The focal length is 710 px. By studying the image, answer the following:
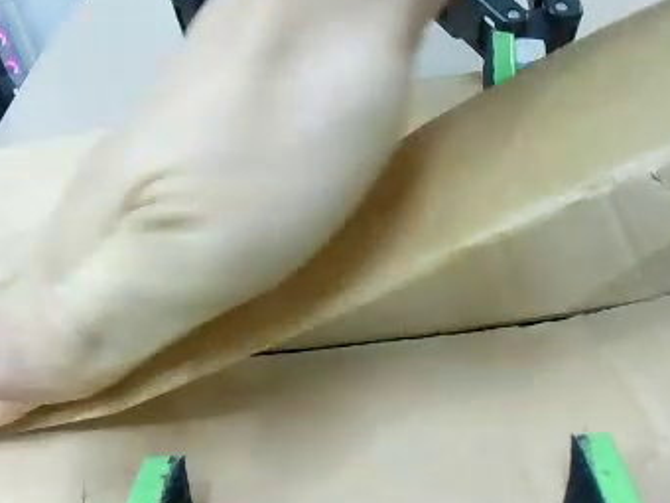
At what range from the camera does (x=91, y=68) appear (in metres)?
0.544

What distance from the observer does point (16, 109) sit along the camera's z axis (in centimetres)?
51.1

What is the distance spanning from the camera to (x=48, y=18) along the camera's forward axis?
2026 mm

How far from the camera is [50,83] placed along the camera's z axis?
1.751 ft

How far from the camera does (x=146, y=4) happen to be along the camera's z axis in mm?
616

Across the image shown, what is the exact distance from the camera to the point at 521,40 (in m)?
0.241
